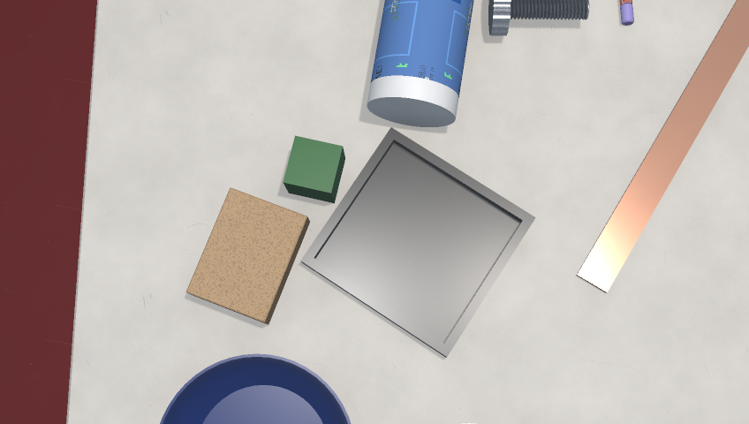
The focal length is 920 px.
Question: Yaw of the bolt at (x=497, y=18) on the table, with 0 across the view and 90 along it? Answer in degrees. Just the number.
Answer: 1

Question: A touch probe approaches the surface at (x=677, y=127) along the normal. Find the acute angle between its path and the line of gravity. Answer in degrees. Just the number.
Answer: 0

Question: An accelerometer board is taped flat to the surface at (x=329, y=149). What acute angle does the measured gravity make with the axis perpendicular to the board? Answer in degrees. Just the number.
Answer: 0

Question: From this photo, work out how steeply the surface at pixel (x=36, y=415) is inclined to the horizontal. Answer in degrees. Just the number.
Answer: 0

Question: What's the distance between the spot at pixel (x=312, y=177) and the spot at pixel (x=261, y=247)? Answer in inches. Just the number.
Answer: 2.3

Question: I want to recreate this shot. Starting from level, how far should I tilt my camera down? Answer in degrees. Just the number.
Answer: 79

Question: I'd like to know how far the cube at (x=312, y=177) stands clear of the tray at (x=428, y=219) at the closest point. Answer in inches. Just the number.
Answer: 0.2

